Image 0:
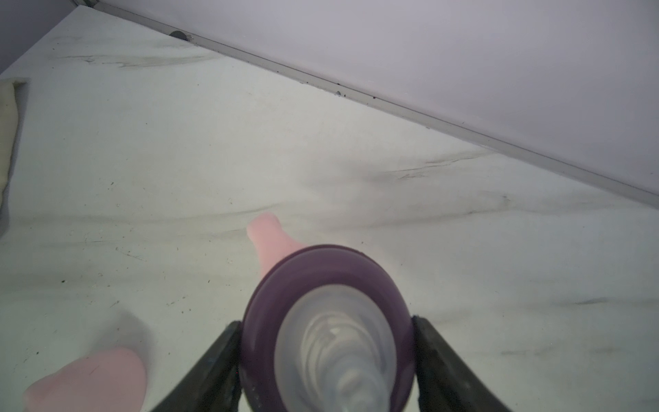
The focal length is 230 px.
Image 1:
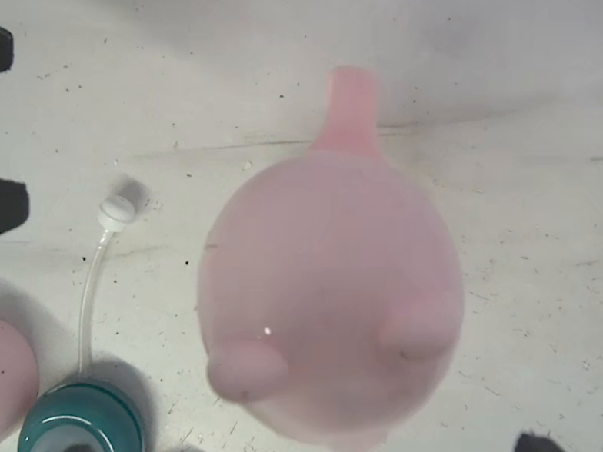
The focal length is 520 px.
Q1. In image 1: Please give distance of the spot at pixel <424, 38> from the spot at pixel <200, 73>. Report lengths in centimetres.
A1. 12.6 cm

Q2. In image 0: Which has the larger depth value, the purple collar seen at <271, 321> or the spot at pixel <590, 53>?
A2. The spot at pixel <590, 53>

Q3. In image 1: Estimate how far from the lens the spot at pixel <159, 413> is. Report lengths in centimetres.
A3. 30.1 cm

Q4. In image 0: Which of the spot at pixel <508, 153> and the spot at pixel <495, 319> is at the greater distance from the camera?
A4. The spot at pixel <508, 153>

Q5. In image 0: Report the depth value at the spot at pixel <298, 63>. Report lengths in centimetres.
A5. 33.8 cm

